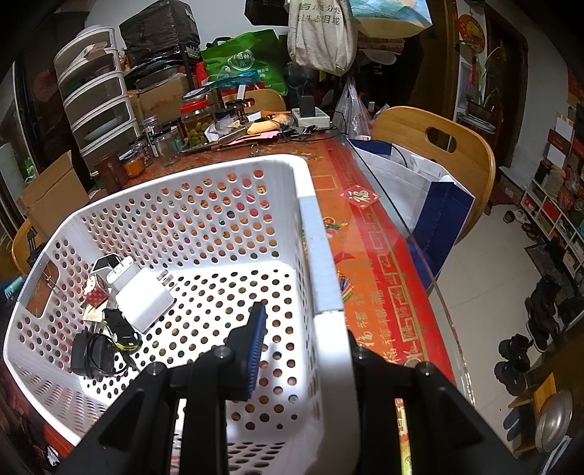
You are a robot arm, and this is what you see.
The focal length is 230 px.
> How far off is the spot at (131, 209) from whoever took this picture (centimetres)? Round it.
About 19 cm.
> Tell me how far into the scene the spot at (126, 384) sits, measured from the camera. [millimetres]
About 152 mm.
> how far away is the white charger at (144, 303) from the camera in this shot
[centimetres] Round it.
About 19 cm.
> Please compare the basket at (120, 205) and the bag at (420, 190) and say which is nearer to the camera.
The basket.
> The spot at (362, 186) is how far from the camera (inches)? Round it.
About 14 in.
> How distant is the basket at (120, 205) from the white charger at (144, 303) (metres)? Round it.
About 0.11 m.
